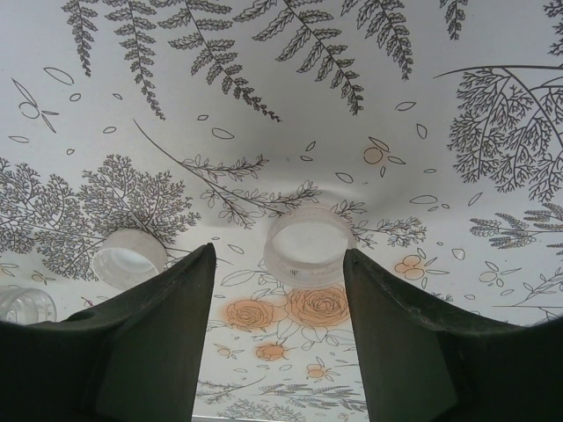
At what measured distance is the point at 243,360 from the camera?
0.741 feet

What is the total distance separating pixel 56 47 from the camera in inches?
4.55

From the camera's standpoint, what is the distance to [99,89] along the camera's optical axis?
0.123 meters

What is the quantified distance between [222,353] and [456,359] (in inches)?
7.63

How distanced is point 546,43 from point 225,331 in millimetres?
199

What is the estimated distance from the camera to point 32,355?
0.045 meters

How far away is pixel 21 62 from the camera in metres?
0.119

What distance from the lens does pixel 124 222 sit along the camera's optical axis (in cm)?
16.0

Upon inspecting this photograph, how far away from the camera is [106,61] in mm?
118

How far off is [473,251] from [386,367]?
100 millimetres

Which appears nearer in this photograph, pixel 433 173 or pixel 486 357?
pixel 486 357

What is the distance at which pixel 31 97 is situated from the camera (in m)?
0.126

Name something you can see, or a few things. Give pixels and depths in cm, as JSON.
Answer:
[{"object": "white cap", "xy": [308, 245], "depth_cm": 16.2}]

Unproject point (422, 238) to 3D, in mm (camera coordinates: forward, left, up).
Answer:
(159, -64, -13)

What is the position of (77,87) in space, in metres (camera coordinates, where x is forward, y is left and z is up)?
(0.123, 0.074, 0.044)

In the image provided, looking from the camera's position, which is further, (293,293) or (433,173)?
(293,293)

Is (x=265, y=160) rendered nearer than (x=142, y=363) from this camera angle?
No

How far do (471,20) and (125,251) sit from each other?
0.164 meters
